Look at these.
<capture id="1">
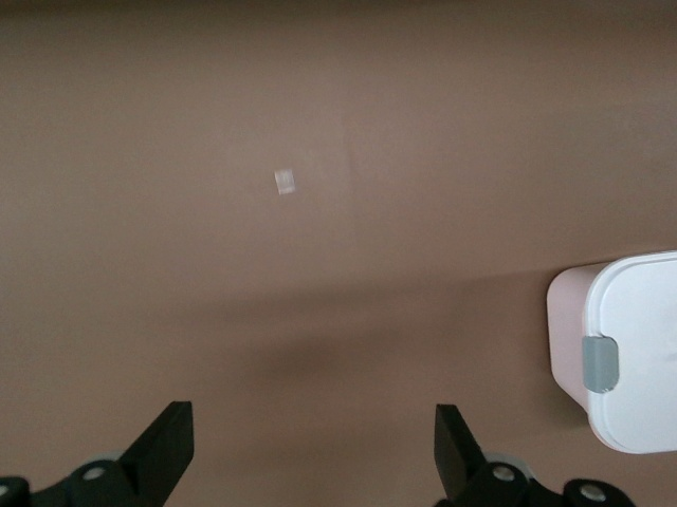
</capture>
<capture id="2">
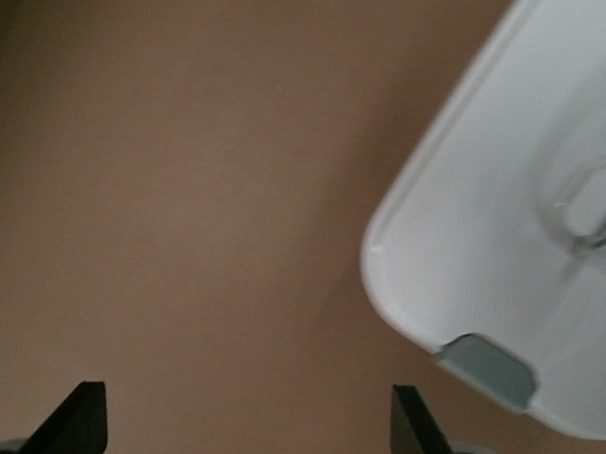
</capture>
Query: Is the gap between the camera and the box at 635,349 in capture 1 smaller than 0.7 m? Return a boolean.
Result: true
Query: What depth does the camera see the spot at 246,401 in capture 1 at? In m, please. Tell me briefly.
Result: About 0.574 m.
